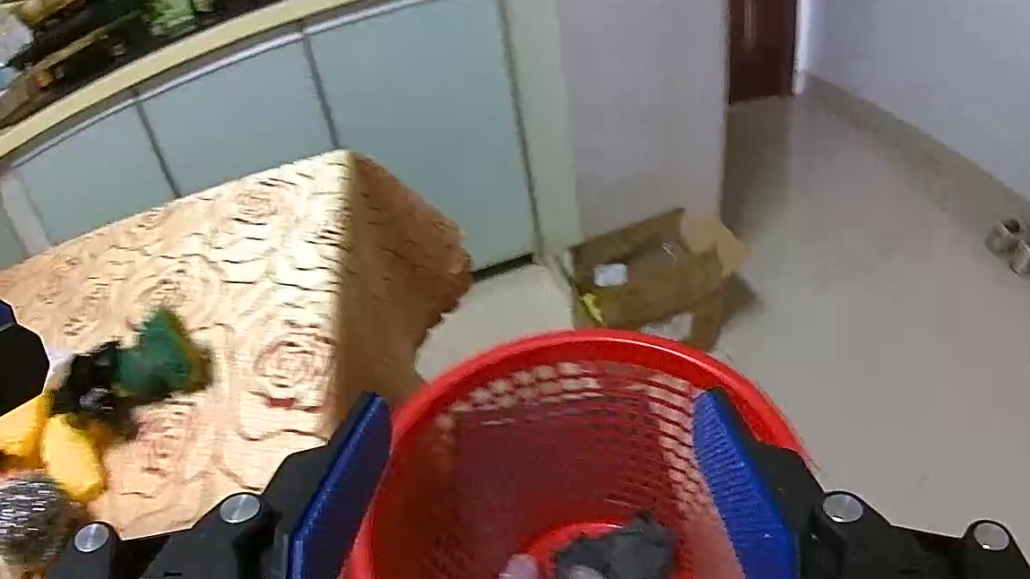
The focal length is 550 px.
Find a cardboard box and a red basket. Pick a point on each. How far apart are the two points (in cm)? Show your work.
Cardboard box: at (659, 274), depth ≈ 99.1 cm
Red basket: at (554, 436), depth ≈ 32.7 cm
Offset in the image plane ≈ 22.2 cm
Depth offset = 99.1 − 32.7 = 66.4 cm
Total distance = √(offset in the image plane² + depth offset²) = √(22.2² + 66.4²) = 70.0 cm
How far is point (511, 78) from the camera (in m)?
1.091
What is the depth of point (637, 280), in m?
1.008
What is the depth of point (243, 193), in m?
0.478
